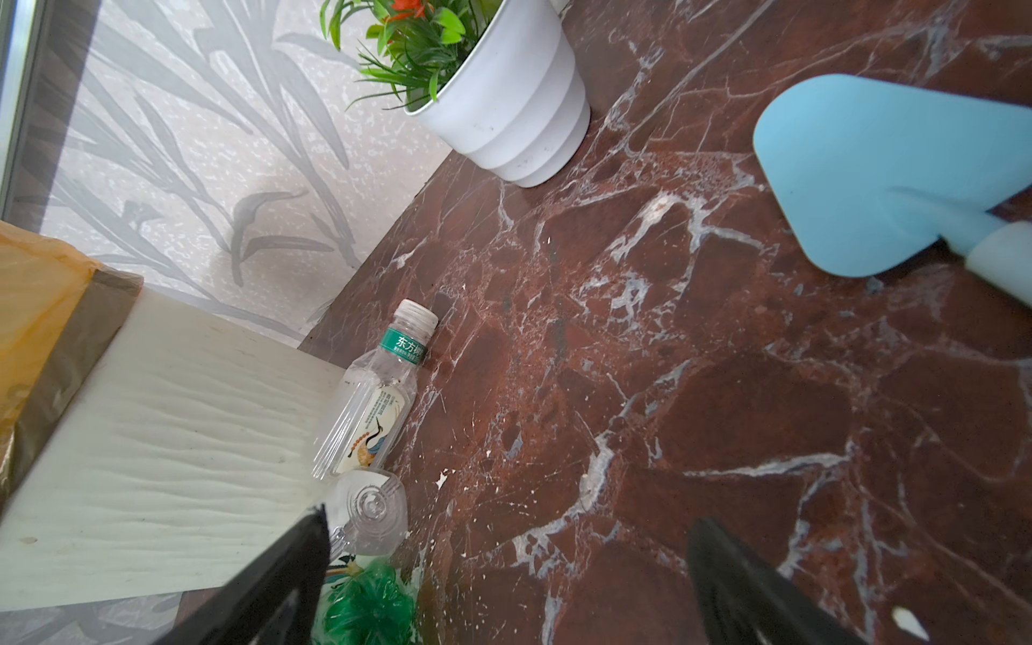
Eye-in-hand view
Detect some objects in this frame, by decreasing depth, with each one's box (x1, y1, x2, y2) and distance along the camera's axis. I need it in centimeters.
1. clear plastic bottle: [312, 299, 438, 480], 30.6 cm
2. clear plastic bottle: [321, 468, 407, 561], 26.9 cm
3. white plant pot: [406, 0, 590, 187], 25.6 cm
4. green plant: [320, 0, 501, 108], 23.9 cm

